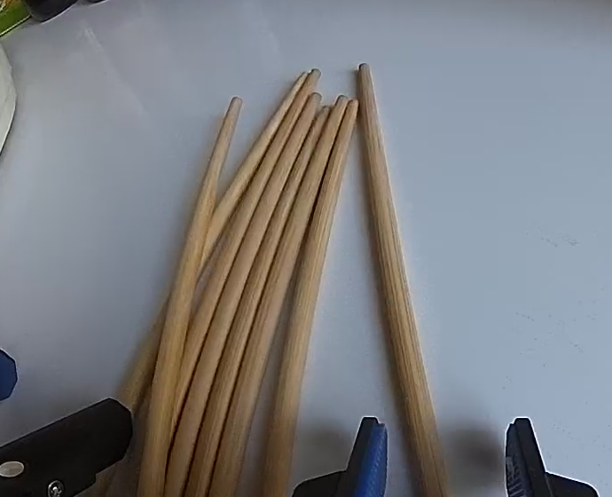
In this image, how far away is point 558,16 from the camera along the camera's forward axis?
19.9cm

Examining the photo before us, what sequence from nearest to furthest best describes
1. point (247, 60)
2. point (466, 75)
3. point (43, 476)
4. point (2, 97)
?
point (43, 476), point (466, 75), point (247, 60), point (2, 97)

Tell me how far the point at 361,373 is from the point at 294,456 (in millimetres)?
29

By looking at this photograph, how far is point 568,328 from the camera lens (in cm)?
12.8

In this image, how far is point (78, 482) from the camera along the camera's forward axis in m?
0.123

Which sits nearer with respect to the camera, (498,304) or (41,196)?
(498,304)

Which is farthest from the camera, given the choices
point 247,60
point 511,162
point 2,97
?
point 2,97

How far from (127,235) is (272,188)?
0.207 feet

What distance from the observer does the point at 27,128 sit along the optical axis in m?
0.294

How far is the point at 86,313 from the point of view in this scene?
0.190 meters

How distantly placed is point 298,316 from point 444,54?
0.122m

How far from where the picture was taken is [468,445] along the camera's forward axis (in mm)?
121

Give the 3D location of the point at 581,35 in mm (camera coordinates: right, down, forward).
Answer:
(105, -90, 189)

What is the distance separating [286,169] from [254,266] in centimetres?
3.9

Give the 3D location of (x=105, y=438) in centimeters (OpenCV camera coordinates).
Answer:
(-5.8, 4.9, 13.8)

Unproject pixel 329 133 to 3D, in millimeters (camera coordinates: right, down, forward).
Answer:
(7, -40, 191)

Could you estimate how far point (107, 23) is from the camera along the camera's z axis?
33.7cm

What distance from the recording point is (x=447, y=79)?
0.194 meters

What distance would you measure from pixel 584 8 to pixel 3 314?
0.918 ft

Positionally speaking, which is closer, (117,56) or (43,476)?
(43,476)

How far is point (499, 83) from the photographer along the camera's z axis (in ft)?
0.607

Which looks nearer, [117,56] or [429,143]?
[429,143]

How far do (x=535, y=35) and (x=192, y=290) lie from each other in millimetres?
162
